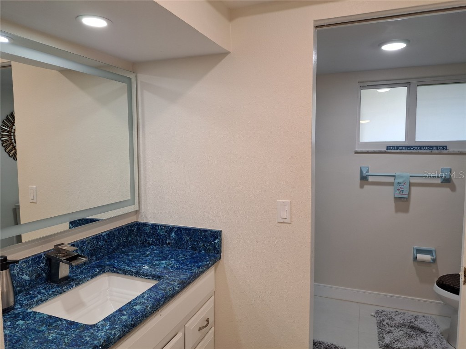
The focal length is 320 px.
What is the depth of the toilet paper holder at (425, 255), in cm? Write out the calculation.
Edge pixels: (412, 253), (436, 255)
Physical size: about 20.1 cm
Apparent size = sqrt((436 - 412)^2 + (255 - 253)^2) = 24 px
Distance = focal length * physical size / apparent size = 320 * 20.1 / 24 = 268.0 cm
